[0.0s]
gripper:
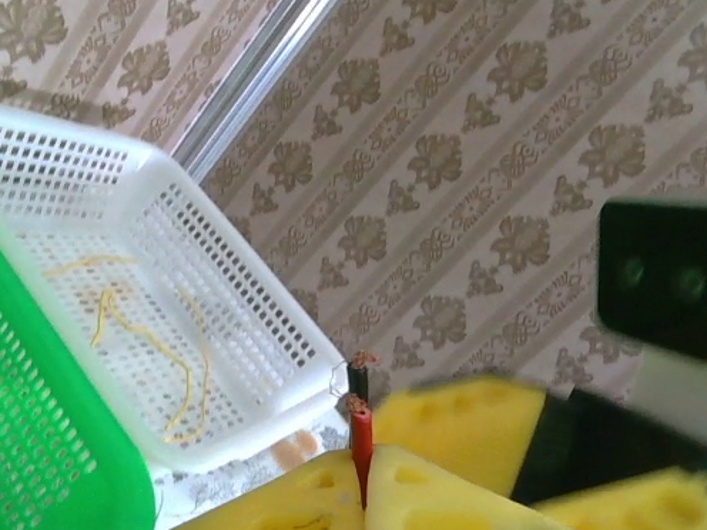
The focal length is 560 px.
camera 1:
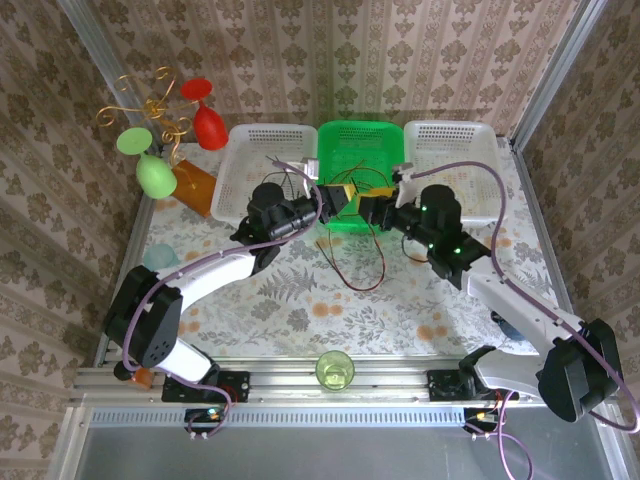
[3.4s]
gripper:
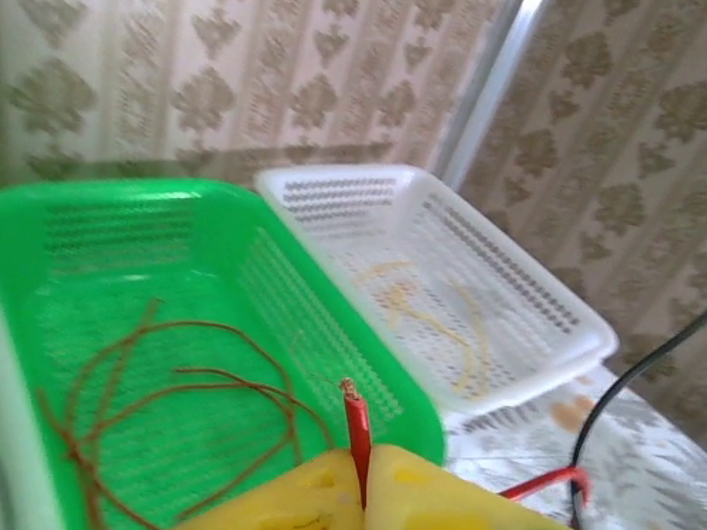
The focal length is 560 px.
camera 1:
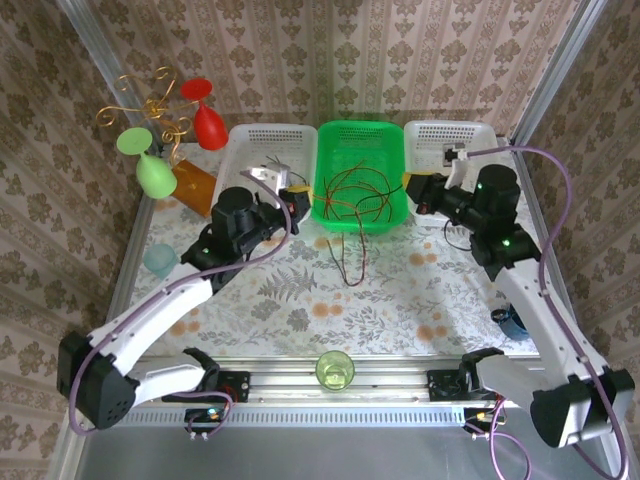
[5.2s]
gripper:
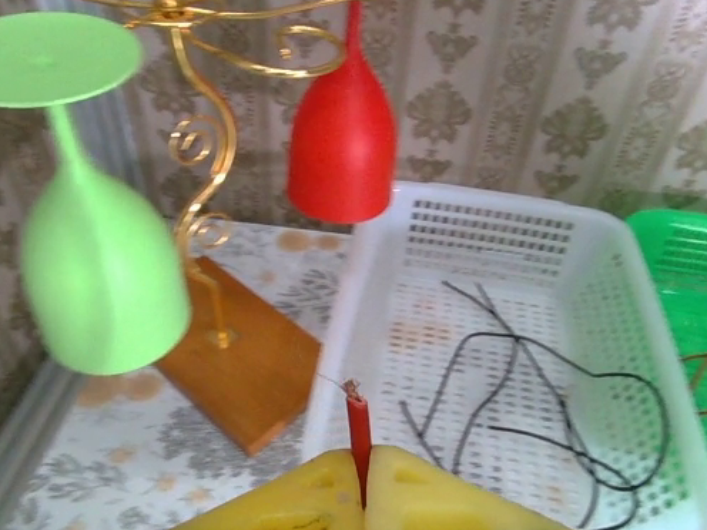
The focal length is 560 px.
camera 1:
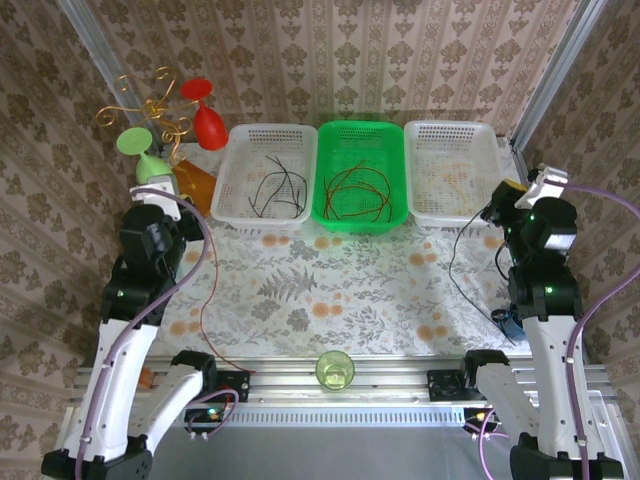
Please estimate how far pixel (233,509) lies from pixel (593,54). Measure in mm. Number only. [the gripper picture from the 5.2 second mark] 564
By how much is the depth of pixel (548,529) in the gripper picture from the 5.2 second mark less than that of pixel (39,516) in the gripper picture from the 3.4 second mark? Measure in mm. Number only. 197
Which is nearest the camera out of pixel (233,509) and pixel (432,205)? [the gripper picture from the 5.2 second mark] pixel (233,509)
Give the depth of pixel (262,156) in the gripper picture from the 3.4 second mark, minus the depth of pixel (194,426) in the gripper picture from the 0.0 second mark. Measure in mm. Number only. 178
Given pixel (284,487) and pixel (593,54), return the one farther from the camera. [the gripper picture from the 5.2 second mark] pixel (593,54)
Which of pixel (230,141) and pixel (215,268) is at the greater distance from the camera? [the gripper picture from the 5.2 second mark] pixel (215,268)
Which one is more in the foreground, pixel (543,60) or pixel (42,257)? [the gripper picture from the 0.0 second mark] pixel (42,257)
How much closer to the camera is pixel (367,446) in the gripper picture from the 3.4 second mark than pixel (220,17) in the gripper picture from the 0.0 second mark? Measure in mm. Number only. 551
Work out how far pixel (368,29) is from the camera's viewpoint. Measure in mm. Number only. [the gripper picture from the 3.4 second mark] 639
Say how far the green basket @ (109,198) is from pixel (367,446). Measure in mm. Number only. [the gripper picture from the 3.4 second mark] 482
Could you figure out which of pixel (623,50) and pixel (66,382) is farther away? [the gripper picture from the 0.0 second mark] pixel (623,50)
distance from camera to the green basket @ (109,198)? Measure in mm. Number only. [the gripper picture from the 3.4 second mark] 504
